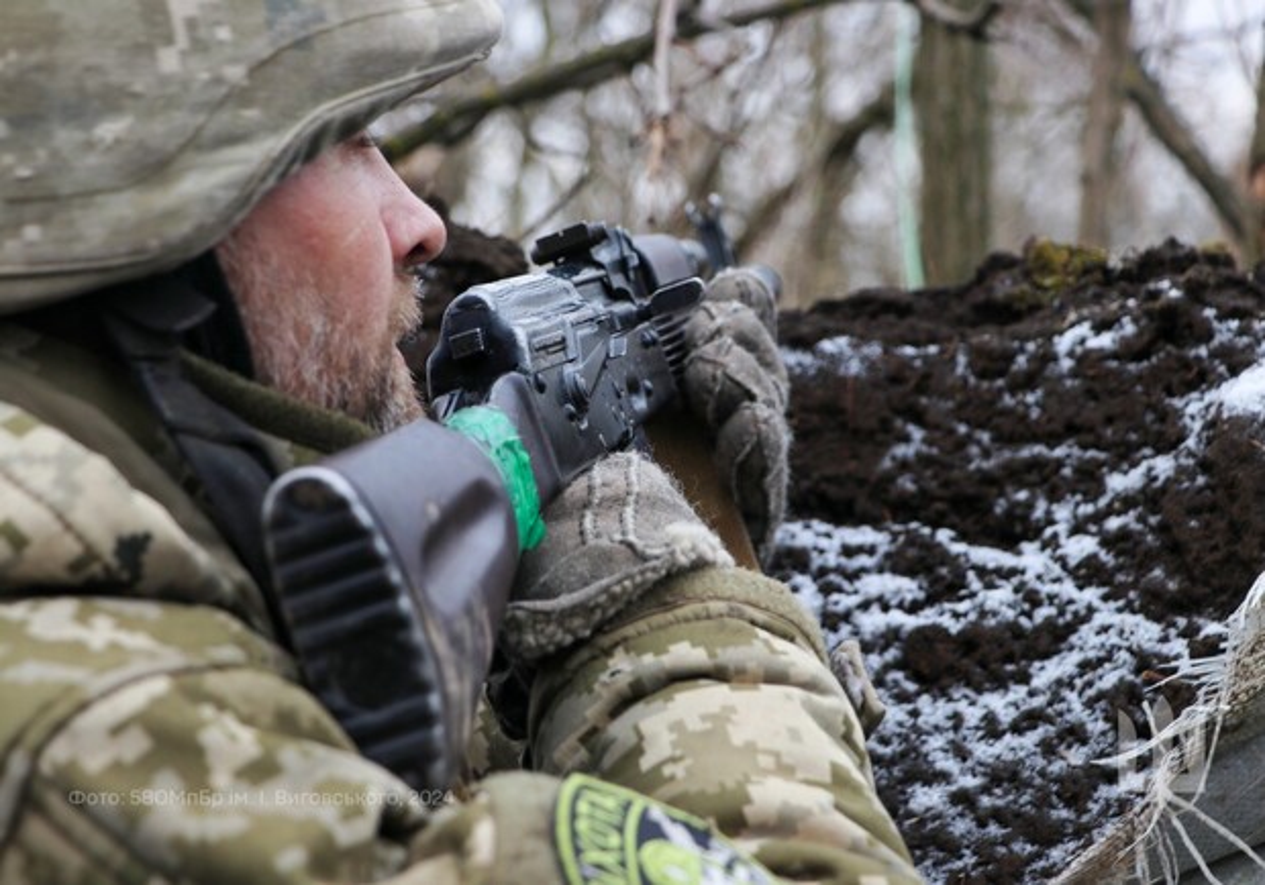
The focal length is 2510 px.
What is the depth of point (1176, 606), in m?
2.402
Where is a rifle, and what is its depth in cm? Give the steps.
Location: (447, 494)
Opposite edges: (325, 702), (713, 204)
Size in the image = sqrt((713 - 325)^2 + (702 - 204)^2) = 631 px
Real size ≈ 42.0 cm
Distance = focal length * real size / size in the image = 2510 * 42.0 / 631 = 167.1 cm
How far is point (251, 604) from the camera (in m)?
1.657
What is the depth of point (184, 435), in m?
1.697
